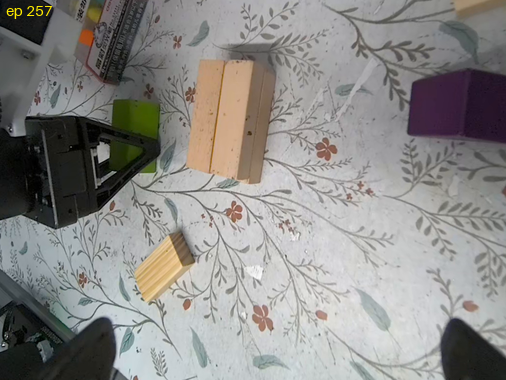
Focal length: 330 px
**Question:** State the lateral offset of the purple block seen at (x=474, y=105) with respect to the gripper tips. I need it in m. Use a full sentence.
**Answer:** I need to move sideways to line up with the purple block seen at (x=474, y=105), and the move is 0.09 m right.

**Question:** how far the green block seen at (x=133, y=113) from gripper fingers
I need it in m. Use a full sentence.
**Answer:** Distance from the claw tips to the green block seen at (x=133, y=113) is estimated at 0.25 m.

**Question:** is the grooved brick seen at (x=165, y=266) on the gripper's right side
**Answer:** no

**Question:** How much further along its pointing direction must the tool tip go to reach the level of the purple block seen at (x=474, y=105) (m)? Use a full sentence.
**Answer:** The gripper's remaining advance to be level with the purple block seen at (x=474, y=105) is 0.08 m.

